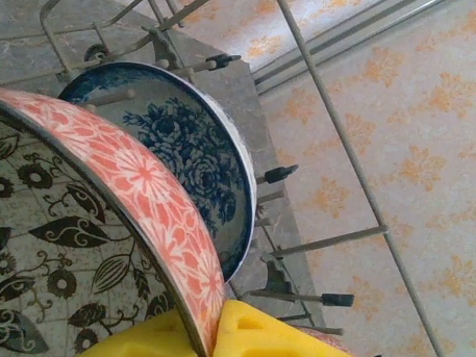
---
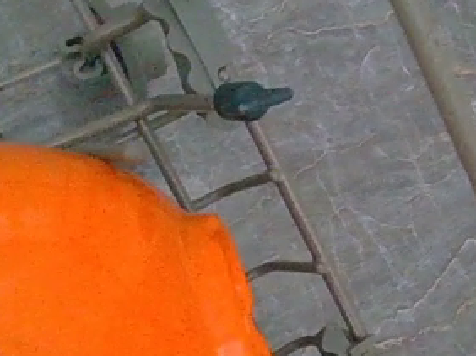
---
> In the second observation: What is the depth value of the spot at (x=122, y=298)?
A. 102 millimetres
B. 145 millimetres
A
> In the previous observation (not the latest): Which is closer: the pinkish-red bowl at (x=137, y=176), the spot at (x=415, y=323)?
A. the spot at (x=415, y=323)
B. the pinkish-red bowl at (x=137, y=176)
B
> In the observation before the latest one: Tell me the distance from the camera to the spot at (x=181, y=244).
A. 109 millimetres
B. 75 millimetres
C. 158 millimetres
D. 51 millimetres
B
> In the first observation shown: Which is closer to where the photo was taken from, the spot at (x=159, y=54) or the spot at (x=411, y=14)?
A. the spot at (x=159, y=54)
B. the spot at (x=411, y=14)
A
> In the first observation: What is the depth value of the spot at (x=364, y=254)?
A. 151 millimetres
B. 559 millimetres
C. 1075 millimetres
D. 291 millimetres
B
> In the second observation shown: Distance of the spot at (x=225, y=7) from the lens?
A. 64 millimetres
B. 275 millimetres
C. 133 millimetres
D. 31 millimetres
B
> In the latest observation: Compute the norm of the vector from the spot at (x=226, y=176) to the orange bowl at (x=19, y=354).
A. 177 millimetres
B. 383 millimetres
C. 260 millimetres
A
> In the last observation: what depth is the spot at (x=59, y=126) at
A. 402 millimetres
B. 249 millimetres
B
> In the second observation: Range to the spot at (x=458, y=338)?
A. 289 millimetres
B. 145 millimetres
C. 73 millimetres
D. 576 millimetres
A
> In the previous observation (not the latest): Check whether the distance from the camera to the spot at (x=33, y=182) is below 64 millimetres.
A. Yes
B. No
B
